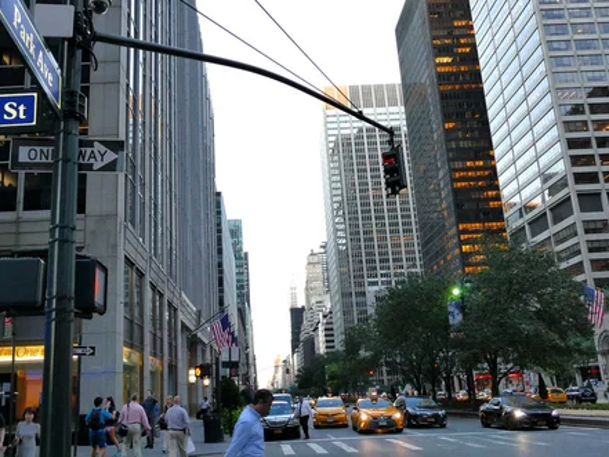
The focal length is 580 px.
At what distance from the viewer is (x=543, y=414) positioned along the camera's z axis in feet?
77.1

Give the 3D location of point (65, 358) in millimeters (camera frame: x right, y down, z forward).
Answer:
(-1993, 1083, 4678)

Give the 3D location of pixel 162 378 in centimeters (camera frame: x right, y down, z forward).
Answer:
(-893, 944, 3552)

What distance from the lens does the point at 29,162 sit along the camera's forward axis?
18.3 feet

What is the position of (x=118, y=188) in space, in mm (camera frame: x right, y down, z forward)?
(-8135, -1747, 24791)

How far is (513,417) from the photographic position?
23608 mm

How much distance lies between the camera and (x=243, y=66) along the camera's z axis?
725 cm

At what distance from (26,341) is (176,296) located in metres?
18.7

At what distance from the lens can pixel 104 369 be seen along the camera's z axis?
22.8 metres

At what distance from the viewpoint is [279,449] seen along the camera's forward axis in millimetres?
18701

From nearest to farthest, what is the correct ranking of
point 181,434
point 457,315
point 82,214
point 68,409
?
point 68,409
point 181,434
point 82,214
point 457,315

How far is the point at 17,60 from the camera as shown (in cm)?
2684

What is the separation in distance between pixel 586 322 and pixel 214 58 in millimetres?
37379

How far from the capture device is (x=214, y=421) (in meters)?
22.2

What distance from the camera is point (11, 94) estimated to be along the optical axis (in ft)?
16.9

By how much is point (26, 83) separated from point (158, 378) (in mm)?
18616

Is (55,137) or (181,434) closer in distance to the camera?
(55,137)

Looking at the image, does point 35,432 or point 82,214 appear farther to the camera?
point 82,214

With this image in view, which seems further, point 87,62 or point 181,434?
point 87,62

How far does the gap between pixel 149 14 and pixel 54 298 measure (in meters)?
34.0

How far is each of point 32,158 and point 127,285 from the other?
22.4 metres

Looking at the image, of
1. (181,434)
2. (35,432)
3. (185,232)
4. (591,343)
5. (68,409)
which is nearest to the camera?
(68,409)

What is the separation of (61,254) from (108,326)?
19616mm
